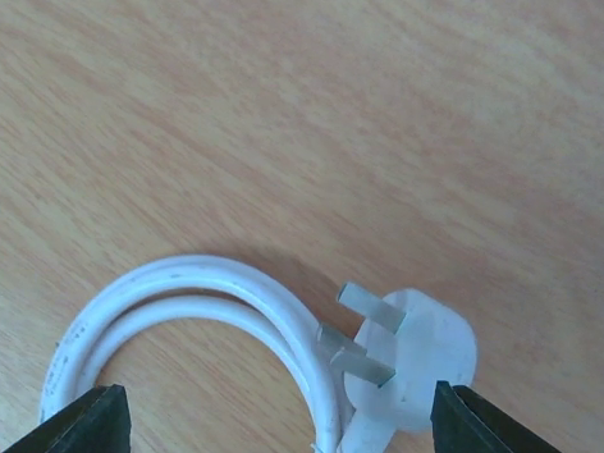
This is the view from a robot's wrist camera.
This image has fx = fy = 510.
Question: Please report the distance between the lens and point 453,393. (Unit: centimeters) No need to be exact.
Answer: 9

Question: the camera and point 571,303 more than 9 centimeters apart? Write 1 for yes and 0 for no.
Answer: 1

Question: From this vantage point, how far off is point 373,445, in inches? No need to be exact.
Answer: 5

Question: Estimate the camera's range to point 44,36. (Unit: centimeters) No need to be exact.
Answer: 18

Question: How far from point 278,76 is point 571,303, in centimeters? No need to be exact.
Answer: 12

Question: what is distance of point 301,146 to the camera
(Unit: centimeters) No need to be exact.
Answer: 17

